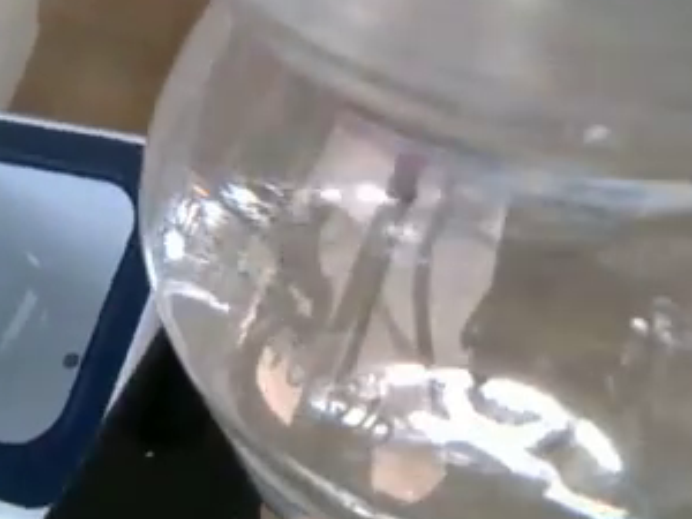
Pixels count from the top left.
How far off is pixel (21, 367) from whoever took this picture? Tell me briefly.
That's 175 mm.
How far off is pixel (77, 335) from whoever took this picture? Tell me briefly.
That's 175 mm.
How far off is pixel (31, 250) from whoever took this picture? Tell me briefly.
That's 186 mm.
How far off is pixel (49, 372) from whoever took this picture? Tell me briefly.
That's 173 mm.
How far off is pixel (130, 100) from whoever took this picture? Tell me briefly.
That's 294 mm.
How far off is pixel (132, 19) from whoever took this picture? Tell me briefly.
That's 317 mm.
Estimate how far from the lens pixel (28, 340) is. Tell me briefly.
It's 177 mm away.
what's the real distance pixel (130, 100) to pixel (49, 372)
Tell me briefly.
Straight line: 150 mm.
